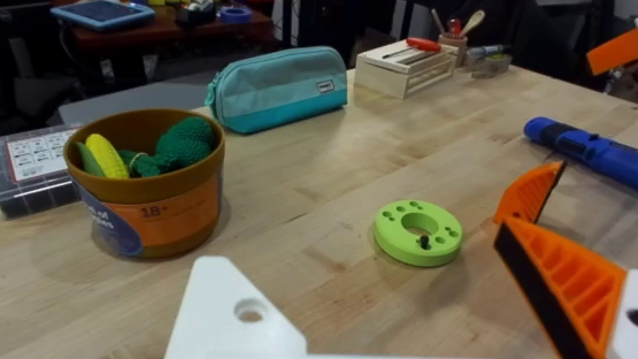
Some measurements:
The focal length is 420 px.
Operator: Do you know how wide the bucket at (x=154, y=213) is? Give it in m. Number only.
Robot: 0.120
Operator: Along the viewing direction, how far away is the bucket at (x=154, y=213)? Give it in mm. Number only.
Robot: 351
